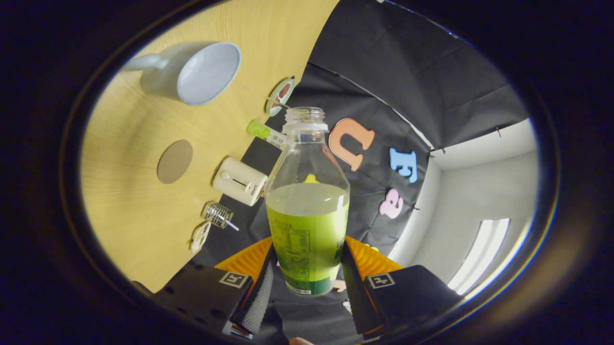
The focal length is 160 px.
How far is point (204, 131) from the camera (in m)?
0.323
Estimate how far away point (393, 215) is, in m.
1.059
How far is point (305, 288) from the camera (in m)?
0.109
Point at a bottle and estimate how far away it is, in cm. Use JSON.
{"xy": [308, 186], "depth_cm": 9.4}
